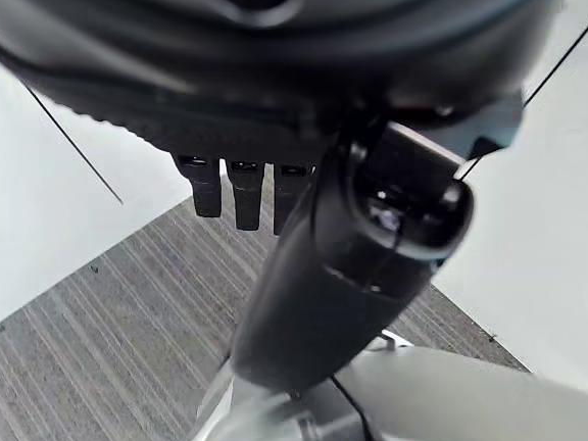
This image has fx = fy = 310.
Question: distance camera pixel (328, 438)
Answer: around 0.058 m

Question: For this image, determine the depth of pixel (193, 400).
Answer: around 0.555 m

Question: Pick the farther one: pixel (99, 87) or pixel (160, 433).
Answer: pixel (160, 433)

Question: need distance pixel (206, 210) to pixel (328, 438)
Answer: around 0.112 m

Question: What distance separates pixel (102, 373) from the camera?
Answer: around 0.571 m

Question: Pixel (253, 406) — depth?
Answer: around 0.079 m

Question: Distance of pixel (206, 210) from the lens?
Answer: around 0.148 m

